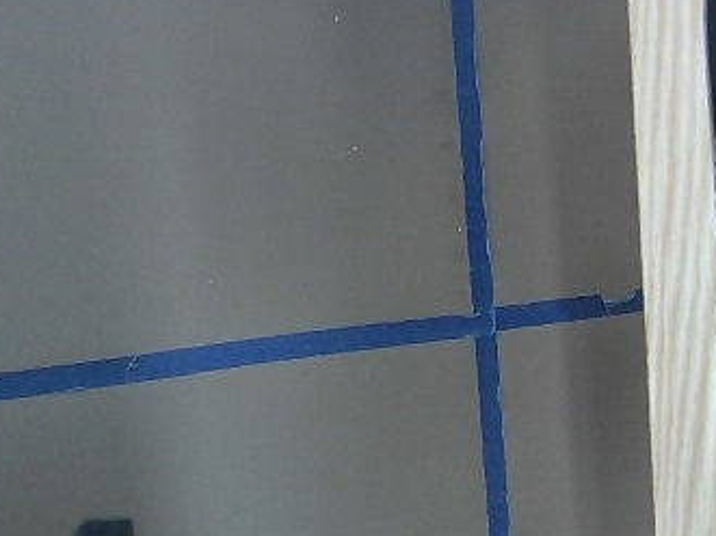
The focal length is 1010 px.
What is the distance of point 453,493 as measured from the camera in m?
0.41

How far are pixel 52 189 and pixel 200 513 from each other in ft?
0.43

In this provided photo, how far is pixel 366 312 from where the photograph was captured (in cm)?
39.1

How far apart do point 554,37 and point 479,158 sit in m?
0.06

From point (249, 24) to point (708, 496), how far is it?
0.23 m

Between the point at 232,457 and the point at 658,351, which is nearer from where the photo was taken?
the point at 658,351

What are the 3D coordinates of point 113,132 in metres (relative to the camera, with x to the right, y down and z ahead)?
(-0.086, -0.048, 0.360)

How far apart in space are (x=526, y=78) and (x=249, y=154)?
0.12m

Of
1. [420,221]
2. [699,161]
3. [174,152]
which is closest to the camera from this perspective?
[699,161]

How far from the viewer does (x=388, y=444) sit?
396mm

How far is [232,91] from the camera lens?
1.220 ft

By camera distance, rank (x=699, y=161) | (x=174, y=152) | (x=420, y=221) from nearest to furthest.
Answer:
(x=699, y=161) → (x=174, y=152) → (x=420, y=221)

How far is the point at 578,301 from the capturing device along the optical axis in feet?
1.37

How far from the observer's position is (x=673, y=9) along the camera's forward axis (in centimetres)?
22.6

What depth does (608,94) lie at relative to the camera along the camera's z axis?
416 millimetres

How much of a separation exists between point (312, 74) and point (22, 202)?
114mm

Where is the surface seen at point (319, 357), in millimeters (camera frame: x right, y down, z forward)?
(-15, 34, 386)

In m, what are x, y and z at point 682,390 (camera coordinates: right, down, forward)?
(0.075, 0.028, 0.231)

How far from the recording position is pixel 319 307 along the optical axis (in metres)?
0.39

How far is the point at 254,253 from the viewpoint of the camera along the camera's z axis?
0.38 m

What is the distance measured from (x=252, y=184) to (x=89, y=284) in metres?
0.07

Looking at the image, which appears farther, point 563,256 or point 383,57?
point 563,256

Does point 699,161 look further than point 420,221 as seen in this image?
No
